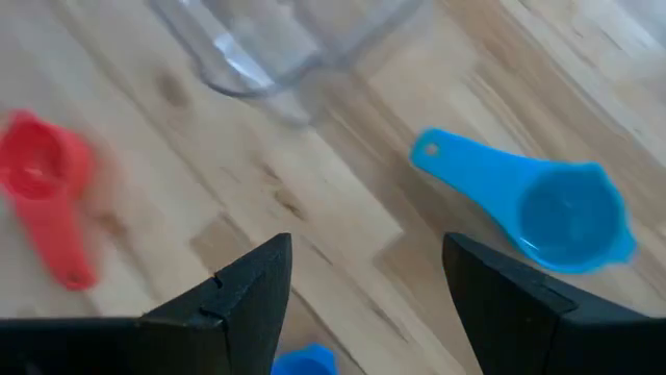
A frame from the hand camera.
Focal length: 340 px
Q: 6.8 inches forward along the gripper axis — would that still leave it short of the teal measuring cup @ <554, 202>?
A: No.
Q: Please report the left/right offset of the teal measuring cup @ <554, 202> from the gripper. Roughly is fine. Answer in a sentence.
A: The sideways correction needed to align the end effector with the teal measuring cup @ <554, 202> is 5 inches to the right.
